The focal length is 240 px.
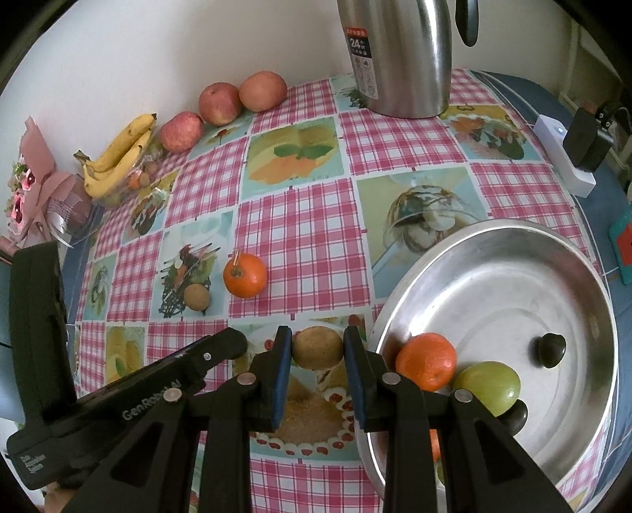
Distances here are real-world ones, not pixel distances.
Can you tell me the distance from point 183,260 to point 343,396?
0.705ft

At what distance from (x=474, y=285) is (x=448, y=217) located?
0.206 feet

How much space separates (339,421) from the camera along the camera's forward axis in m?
0.151

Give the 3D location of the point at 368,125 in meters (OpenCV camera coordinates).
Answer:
(0.062, -0.171, 0.241)

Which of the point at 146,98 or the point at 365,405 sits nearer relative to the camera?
the point at 365,405

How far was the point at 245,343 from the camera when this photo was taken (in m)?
0.176

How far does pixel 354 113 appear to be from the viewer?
257 mm

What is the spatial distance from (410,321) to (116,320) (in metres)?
0.359

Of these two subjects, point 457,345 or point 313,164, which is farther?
point 313,164

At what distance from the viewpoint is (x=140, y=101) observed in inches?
11.04

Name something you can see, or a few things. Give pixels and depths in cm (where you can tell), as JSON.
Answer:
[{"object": "pink bouquet", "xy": [28, 193]}, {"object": "steel bowl", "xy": [584, 299]}, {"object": "white power strip", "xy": [563, 166]}, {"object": "brown kiwi", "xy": [319, 347], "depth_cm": 11.2}, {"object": "steel thermos", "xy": [399, 55]}, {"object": "green fruit", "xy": [488, 385], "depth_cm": 10.4}]

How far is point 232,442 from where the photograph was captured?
5.0 cm

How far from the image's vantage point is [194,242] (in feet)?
0.818

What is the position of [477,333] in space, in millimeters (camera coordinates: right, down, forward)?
(119, 45, 144)

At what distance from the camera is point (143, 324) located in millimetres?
233

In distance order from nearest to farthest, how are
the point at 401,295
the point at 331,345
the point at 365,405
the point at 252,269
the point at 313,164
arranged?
the point at 365,405, the point at 331,345, the point at 401,295, the point at 252,269, the point at 313,164

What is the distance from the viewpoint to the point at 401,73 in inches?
7.12
